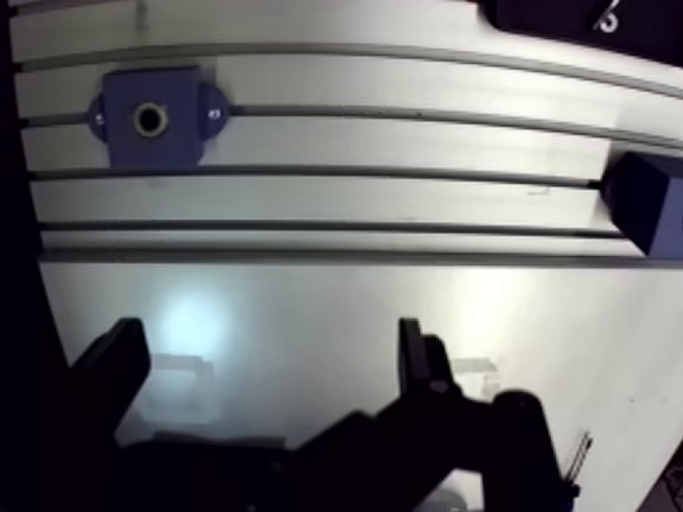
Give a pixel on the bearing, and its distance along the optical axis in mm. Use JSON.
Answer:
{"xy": [152, 120], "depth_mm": 374}

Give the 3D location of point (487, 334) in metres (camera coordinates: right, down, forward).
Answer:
(0.143, 0.077, 0.495)

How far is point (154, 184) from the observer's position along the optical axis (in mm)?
422

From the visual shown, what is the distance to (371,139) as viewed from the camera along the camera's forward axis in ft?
1.35

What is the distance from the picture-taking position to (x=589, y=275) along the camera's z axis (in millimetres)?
469

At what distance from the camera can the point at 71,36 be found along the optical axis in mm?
356

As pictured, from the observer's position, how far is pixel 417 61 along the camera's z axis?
382 mm

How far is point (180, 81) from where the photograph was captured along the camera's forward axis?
36.0cm

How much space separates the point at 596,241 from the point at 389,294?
0.21 m

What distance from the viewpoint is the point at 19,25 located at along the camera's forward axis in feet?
1.13

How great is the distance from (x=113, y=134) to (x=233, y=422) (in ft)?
1.07

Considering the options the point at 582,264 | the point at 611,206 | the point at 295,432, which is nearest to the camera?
the point at 611,206

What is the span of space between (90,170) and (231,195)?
0.432ft

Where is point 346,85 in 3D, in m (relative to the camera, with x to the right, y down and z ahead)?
(0.004, -0.132, 0.390)

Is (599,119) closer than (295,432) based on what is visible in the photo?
Yes

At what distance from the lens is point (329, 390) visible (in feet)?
1.70

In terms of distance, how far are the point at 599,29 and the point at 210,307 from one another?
0.42 metres
